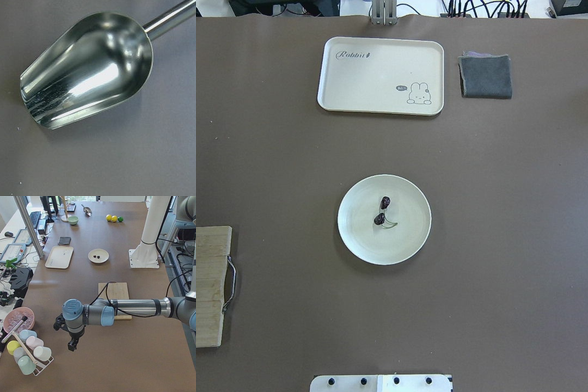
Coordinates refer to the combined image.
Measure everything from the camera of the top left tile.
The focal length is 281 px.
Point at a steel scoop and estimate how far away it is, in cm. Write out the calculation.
Pixel: (88, 69)
Endpoints: (100, 12), (148, 75)
Span in the image = sqrt((148 - 100)^2 + (75 - 12)^2) = 79 px
Physical span: about 8.2 cm
Depth = focal length * physical span / span in the image = 281 * 8.2 / 79 = 29.2 cm
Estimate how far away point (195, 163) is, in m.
0.329
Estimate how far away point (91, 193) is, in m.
0.326
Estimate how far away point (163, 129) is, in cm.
33.0
